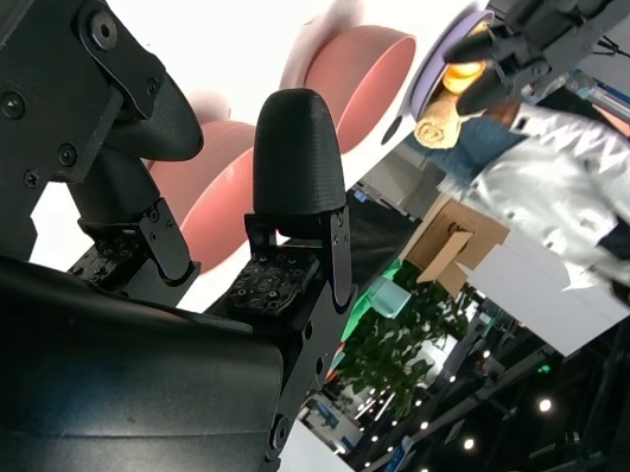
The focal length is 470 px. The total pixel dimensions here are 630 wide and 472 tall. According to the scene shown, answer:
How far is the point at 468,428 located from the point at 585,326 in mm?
2367

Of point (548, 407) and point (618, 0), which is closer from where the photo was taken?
point (618, 0)

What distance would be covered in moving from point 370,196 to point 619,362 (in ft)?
10.99

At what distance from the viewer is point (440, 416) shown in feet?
14.67

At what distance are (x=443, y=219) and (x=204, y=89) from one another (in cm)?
202.8

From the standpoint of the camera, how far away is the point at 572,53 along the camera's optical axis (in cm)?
30.3

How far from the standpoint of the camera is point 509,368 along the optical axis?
14.399 ft

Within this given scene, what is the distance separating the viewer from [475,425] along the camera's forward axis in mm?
4419

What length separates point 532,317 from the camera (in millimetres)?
2588

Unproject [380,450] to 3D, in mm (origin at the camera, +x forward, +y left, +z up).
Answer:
(4453, -616, -2032)

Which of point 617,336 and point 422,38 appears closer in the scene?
point 422,38

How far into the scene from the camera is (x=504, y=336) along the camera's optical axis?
4.38m

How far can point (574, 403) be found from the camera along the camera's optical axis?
3669 mm

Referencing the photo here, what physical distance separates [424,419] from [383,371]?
1.03 meters

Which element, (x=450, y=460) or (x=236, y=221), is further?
(x=450, y=460)

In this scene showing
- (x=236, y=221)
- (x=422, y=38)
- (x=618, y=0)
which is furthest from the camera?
(x=422, y=38)

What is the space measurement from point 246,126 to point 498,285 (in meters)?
2.47

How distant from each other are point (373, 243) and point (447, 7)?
63.3 cm

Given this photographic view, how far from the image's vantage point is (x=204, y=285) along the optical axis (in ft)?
1.87

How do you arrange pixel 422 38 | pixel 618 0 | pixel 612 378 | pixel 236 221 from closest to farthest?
pixel 618 0, pixel 236 221, pixel 422 38, pixel 612 378

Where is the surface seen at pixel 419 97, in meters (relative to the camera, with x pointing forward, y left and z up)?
(0.691, -0.152, 0.203)

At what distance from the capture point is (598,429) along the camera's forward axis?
10.703 ft

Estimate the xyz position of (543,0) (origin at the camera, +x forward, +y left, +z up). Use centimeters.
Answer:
(28.7, -13.9, 14.4)
